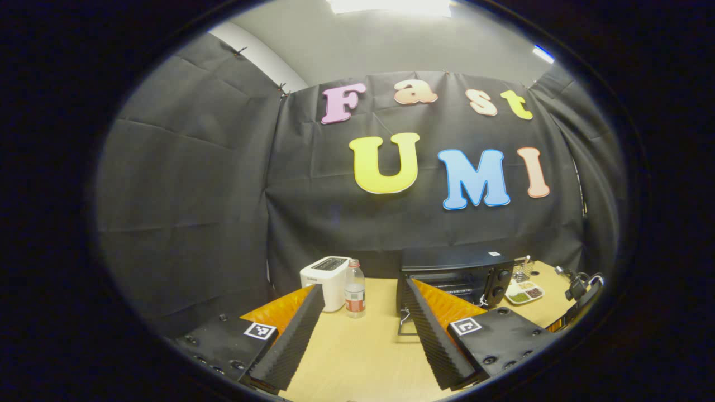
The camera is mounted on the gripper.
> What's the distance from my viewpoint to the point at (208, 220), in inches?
21.7
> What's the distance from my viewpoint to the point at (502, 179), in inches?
26.2
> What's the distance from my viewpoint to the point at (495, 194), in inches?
26.5
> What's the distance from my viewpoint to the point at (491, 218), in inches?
26.5
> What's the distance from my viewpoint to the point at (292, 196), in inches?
35.8
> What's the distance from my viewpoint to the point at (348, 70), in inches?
70.4
